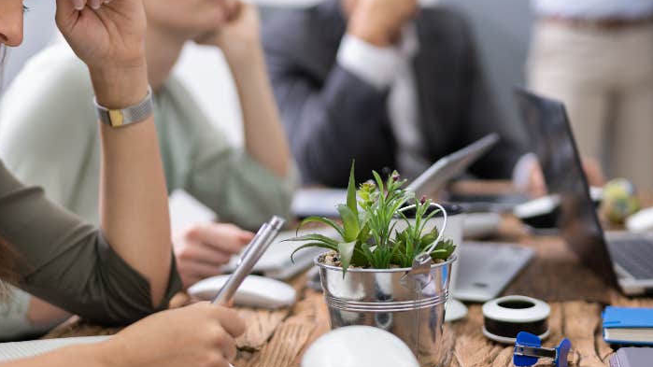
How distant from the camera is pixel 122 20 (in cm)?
101

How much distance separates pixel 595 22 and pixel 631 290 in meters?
1.84

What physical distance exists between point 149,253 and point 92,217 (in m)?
0.40

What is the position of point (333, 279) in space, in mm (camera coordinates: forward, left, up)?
(787, -6, -79)

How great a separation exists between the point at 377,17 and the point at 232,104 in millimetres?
759

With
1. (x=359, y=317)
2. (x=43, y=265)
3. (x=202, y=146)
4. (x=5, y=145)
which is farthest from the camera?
(x=202, y=146)

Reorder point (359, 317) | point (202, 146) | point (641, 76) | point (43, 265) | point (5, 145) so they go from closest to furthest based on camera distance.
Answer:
1. point (359, 317)
2. point (43, 265)
3. point (5, 145)
4. point (202, 146)
5. point (641, 76)

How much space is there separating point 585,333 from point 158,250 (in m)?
0.45

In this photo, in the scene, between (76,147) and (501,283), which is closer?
(501,283)

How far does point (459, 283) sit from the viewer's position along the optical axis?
1.13 m

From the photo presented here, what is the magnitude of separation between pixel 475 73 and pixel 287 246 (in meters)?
1.38

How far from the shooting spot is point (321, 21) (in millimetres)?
2461

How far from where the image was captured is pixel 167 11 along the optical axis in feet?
4.98

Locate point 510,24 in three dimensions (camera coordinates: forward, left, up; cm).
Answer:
(310, -60, 52)

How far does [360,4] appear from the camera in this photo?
2196mm

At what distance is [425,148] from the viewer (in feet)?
8.07

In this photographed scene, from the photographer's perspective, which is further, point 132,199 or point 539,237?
point 539,237

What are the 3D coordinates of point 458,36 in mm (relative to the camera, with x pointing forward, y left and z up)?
(2559, -357, 398)

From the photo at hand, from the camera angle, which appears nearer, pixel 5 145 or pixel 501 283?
pixel 501 283

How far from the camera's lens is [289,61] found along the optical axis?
2.41 metres

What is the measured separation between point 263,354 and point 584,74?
2.13m

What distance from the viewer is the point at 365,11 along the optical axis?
215 centimetres

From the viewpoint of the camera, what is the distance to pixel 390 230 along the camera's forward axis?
0.79 meters
